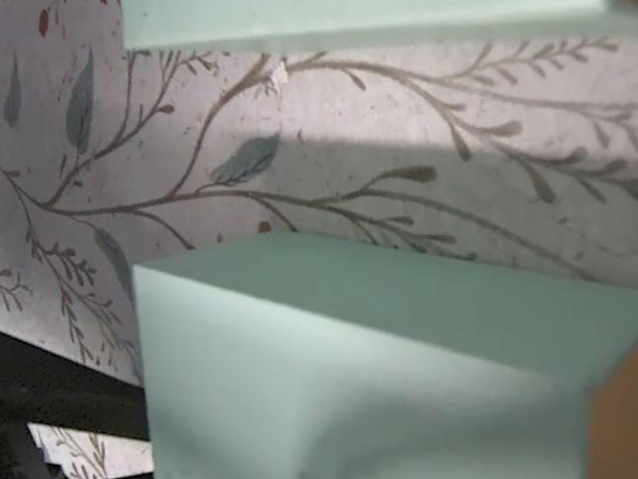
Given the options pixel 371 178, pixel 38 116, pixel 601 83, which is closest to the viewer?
pixel 601 83

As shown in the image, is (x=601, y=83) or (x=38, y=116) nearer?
(x=601, y=83)

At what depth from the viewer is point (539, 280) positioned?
10.7cm

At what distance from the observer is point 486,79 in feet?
0.368

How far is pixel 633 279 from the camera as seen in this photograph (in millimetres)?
98

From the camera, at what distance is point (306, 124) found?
0.482 feet

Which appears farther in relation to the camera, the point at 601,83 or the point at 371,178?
the point at 371,178

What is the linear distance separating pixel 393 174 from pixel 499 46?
3.3cm

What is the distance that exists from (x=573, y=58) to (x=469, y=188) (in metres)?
0.029

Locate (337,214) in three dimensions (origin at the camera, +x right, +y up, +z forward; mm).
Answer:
(5, 5, 144)

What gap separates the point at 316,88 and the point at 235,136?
3.0cm

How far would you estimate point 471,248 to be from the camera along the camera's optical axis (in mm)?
120

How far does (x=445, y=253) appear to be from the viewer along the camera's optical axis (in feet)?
0.409

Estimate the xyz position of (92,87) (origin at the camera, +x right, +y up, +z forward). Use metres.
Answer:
(-0.064, 0.042, 0.209)

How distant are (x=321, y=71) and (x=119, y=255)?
10.1 centimetres

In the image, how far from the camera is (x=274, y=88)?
152 millimetres

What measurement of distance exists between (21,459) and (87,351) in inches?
3.06

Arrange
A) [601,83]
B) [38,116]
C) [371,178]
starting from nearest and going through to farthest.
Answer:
[601,83]
[371,178]
[38,116]

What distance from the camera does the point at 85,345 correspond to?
0.240 m

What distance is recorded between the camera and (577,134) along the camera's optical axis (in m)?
0.101

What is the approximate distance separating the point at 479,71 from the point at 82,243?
157 millimetres

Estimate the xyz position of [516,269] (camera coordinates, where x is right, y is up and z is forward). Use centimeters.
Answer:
(3.5, -0.5, 11.4)
